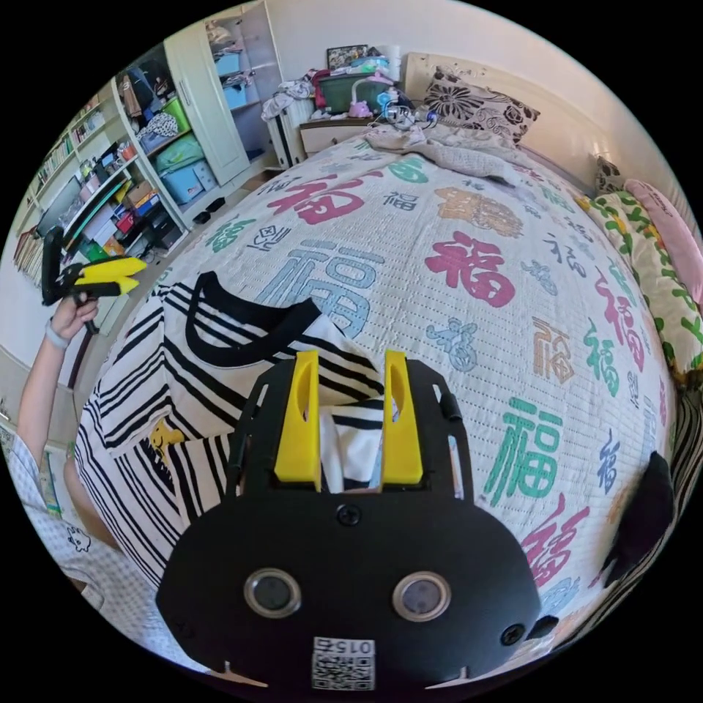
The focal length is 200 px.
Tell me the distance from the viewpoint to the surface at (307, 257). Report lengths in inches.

10.0 in

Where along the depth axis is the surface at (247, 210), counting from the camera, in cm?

35.0 cm

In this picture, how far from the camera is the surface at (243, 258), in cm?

27.4 cm

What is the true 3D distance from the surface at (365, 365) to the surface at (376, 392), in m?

0.027 m

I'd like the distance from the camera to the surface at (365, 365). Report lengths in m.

0.188 m

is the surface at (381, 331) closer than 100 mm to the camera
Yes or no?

no

